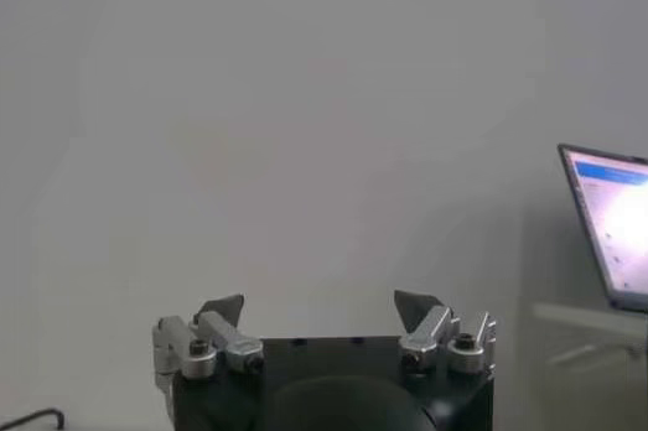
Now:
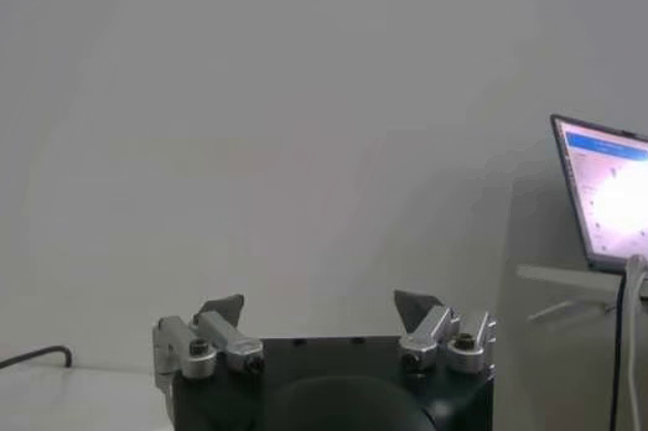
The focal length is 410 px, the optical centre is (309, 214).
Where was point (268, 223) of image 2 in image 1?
[268, 268]
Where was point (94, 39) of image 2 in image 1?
[90, 89]
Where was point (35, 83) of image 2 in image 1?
[30, 136]
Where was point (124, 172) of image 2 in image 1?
[120, 222]
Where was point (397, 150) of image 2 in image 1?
[399, 187]
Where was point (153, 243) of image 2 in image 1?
[149, 294]
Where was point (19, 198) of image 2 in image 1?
[12, 253]
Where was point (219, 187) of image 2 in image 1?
[218, 233]
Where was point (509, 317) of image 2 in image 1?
[528, 361]
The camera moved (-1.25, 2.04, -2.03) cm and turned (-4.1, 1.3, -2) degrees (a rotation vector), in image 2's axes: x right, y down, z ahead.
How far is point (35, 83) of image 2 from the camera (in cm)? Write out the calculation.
Same point in image 1: (30, 136)
Lens distortion: small
Without the rotation = (30, 136) rotated by (4.1, -1.3, 2) degrees = (15, 93)
Shift in x = 15 - 35 = -20 px
Pixels from centre = 15 - 309 = -294 px
Depth = (focal length * move right - pixels from centre * move ahead) / shift = (410 * (-1.25) - (-294) * (-2.03)) / (-20) = (-512.5 - 596.82) / (-20) = -1109.32 / (-20) = 55.5 cm
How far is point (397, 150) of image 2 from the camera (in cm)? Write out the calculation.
Same point in image 1: (399, 187)
Lens distortion: small
Without the rotation = (399, 187) rotated by (4.1, -1.3, 2) degrees = (391, 161)
Shift in y = 161 - 150 = 11 px
Pixels from centre = 161 - 214 = -53 px
Depth = (focal length * move down - pixels from centre * move ahead) / shift = (410 * 2.04 - (-53) * (-2.03)) / 11 = (836.4 - 107.59) / 11 = 728.81 / 11 = 66.3 cm
